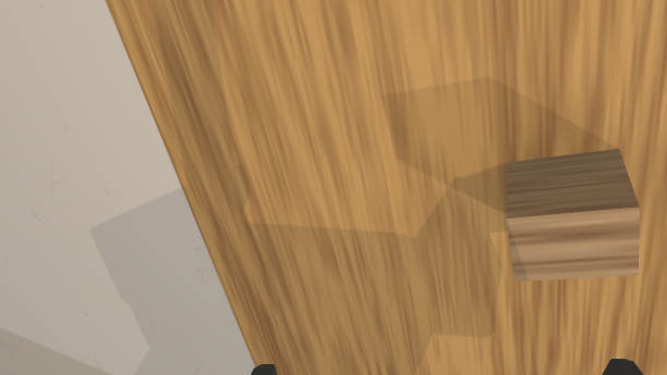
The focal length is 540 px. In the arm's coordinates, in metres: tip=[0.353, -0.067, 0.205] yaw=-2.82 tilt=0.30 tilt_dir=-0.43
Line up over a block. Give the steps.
Block: at (571, 217)
Spot straight below the gripper: (474, 145)
Error right in the picture ≈ 0.035 m
Error up in the picture ≈ -0.003 m
Picture right, in the arm's axes = (cos(yaw), sin(yaw)) = (cos(-2.82), sin(-2.82)) = (-0.949, -0.316)
Picture up, in the arm's axes = (-sin(yaw), cos(yaw)) = (0.316, -0.949)
Move = error right × picture right + error up × picture up = 0.035 × (-0.949, -0.316) + (-0.003) × (0.316, -0.949) = (-0.034, -0.008) m
Goal = tip + move = (0.353, -0.067) + (-0.034, -0.008) = (0.319, -0.075) m
Distance to move = √((-0.034)² + (-0.008)²) = 0.035 m
Lined up before the move (within 0.02 m)? 0.035 ≥ 0.02, so no
